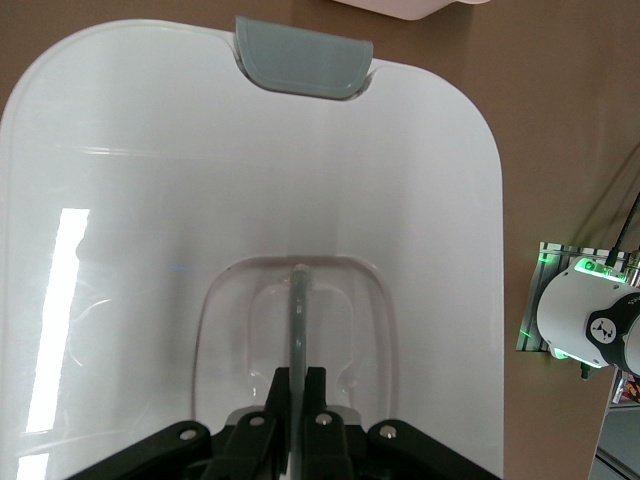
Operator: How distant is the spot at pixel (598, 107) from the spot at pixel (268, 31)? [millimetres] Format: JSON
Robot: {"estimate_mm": 673}
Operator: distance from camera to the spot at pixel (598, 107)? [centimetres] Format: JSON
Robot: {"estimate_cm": 63.4}
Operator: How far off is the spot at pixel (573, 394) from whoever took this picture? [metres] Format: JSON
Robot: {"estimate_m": 0.740}
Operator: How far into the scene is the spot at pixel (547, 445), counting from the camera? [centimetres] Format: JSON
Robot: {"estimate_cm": 74.4}
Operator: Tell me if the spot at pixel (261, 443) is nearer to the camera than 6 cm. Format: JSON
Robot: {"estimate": false}
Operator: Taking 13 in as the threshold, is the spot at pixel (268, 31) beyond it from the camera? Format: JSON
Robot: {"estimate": false}
